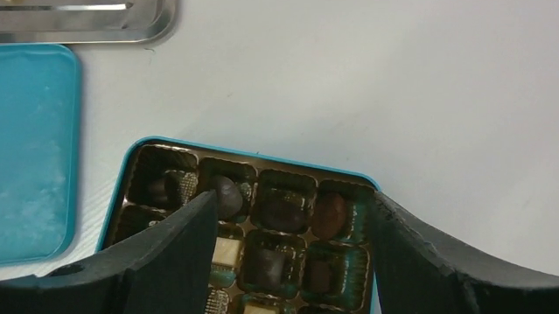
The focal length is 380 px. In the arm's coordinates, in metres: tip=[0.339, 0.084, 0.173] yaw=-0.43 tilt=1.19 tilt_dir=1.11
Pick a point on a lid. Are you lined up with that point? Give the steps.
Lid: pixel (2, 88)
Going straight down, the gripper lands at: (278, 231)
Gap right in the image: about -0.238 m
Gap up in the image: about 0.122 m
Image right, in the arm's axes = (cos(yaw), sin(yaw)) = (cos(-0.43), sin(-0.43)) = (0.909, -0.417)
Image up, in the arm's axes = (-sin(yaw), cos(yaw)) = (0.417, 0.909)
Move = gap right * image right + gap up * image up = -0.238 * (0.909, -0.417) + 0.122 * (0.417, 0.909) = (-0.165, 0.210) m
Target = tip + move = (0.339, 0.084) + (-0.165, 0.210) = (0.174, 0.294) m
Length of the move = sqrt((-0.165)^2 + 0.210^2) = 0.267 m
Lined up (within 0.02 m)? 0.267 >= 0.02, so no
